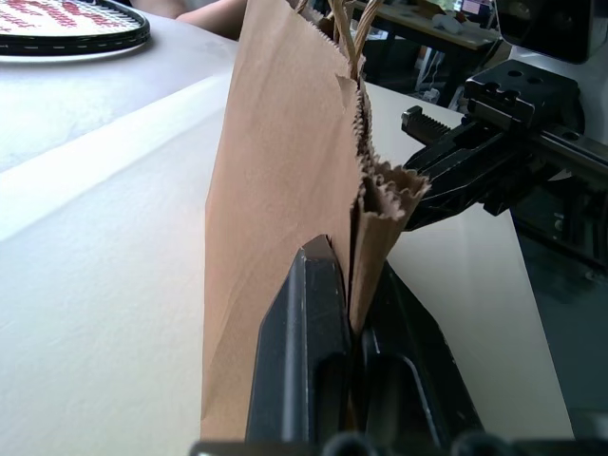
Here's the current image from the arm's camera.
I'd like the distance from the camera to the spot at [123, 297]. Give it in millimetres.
190

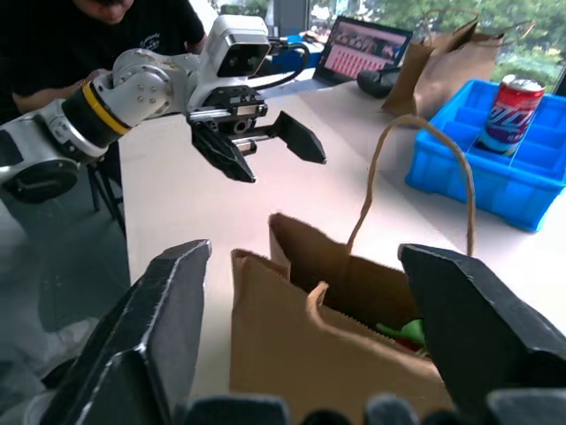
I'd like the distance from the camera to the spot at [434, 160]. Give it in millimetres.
495

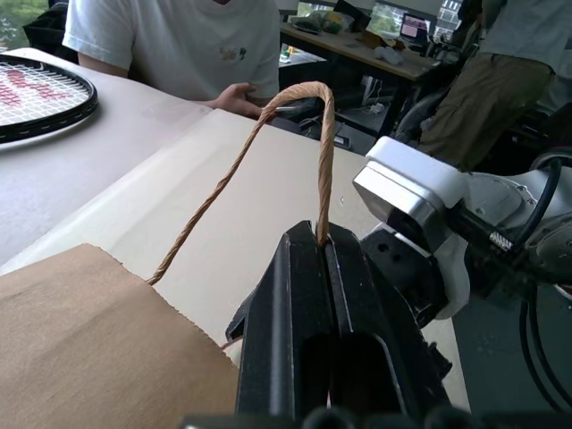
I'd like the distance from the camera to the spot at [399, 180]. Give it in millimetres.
147

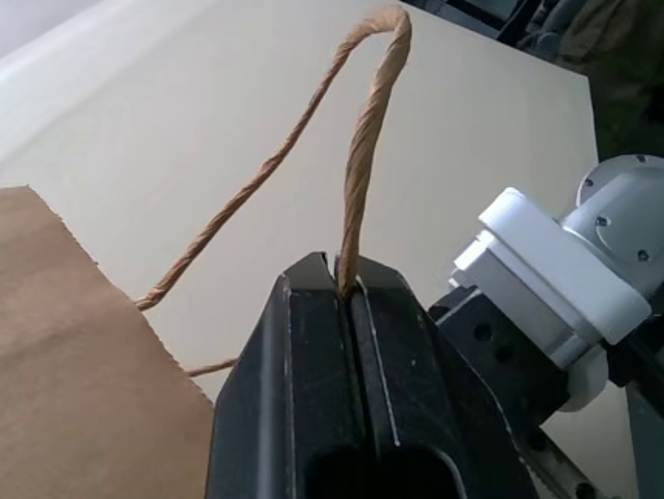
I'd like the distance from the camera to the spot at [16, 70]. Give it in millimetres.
329

